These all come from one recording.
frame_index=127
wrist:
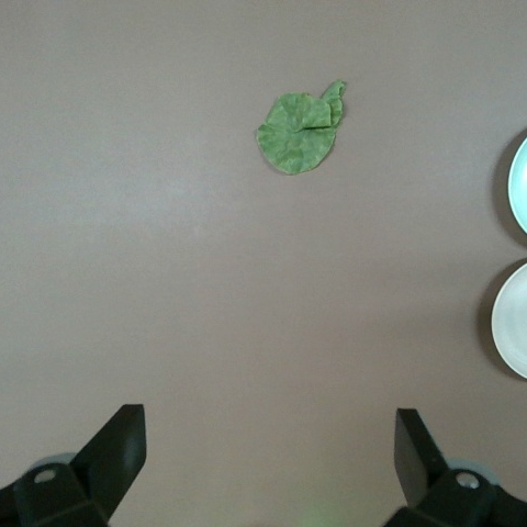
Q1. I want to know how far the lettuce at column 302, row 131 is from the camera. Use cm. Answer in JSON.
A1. {"result_cm": 61.4}

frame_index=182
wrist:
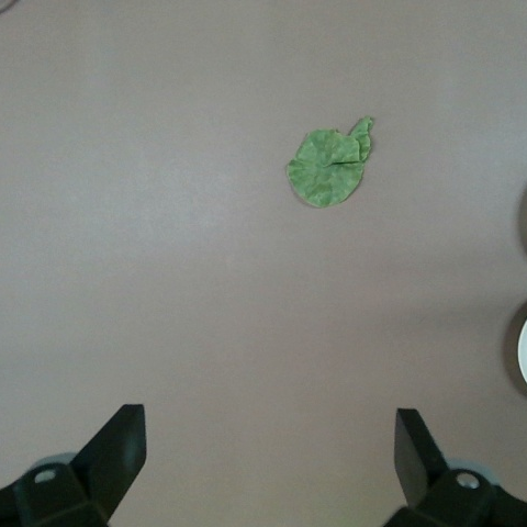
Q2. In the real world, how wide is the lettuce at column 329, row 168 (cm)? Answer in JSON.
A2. {"result_cm": 10.2}

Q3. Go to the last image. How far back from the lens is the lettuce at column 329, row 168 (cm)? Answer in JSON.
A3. {"result_cm": 63.6}

